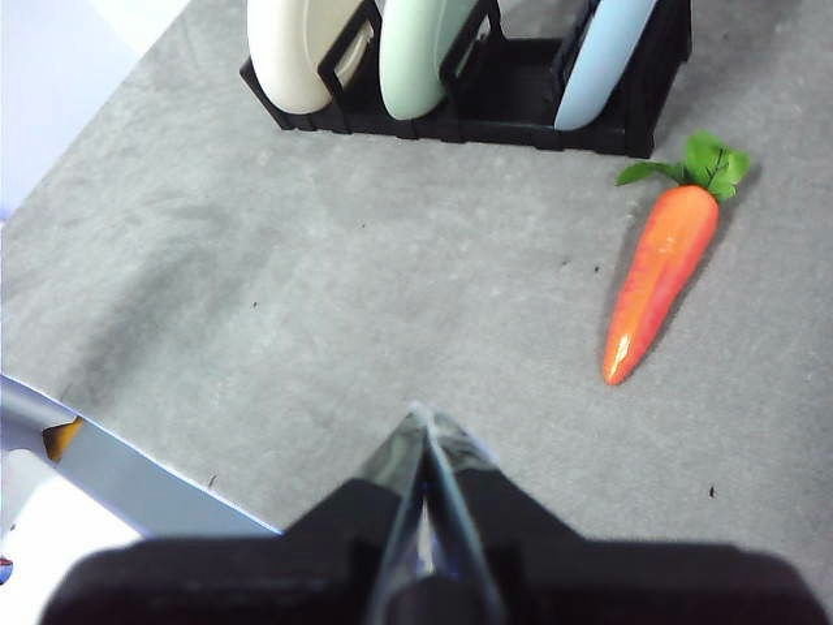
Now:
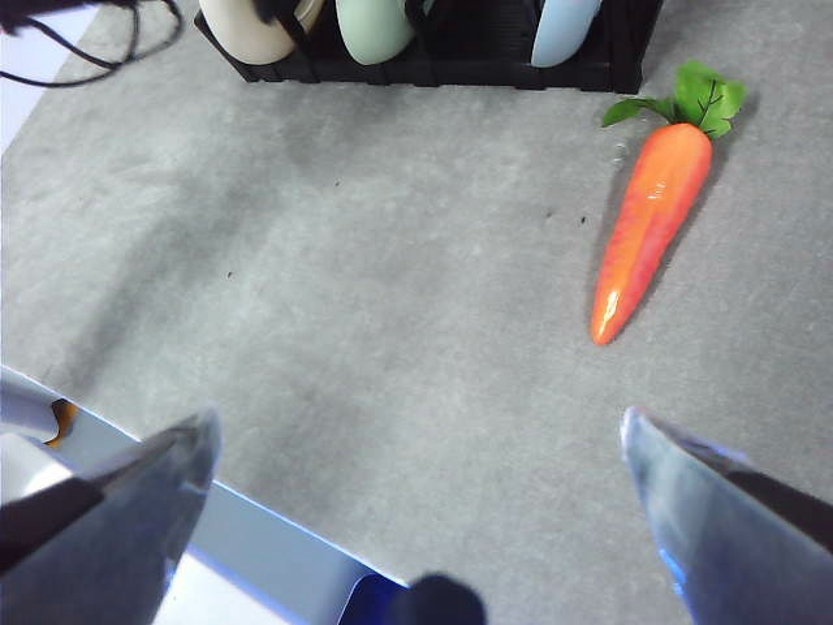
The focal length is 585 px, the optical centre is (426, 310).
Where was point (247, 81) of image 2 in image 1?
[282, 129]
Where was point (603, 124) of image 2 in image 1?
[617, 184]
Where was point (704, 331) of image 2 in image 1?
[710, 376]
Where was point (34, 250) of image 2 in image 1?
[62, 273]
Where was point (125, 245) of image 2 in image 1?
[154, 273]
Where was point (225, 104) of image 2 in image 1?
[260, 148]
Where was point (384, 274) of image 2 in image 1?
[405, 310]
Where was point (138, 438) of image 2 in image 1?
[153, 457]
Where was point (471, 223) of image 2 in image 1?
[491, 267]
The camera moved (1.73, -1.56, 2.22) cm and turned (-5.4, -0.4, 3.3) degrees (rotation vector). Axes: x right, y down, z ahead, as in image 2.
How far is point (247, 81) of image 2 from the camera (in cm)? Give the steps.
Same point in image 1: (282, 129)
Lens distortion: small
Without the rotation = (282, 129) rotated by (5.4, 0.4, -3.3) degrees = (269, 76)
Parallax in x = 269 - 247 = 22 px
Pixels from centre = 269 - 426 = -157 px
Depth = (focal length · move right - pixels from centre · move ahead) / parallax = (585 · 1.73 - (-157) · 2.22) / 22 = (1012.05 - (-348.54)) / 22 = 1360.59 / 22 = 61.8 cm
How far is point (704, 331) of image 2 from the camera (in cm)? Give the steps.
Same point in image 1: (710, 376)
Lens distortion: small
Without the rotation = (710, 376) rotated by (5.4, 0.4, -3.3) degrees = (715, 304)
Parallax in y = 304 - 331 = -27 px
Pixels from centre = 304 - 310 = -6 px
Depth = (focal length · move down - pixels from centre · move ahead) / parallax = (585 · (-1.56) - (-6) · 2.22) / (-27) = (-912.6 - (-13.32)) / (-27) = -899.28 / (-27) = 33.3 cm
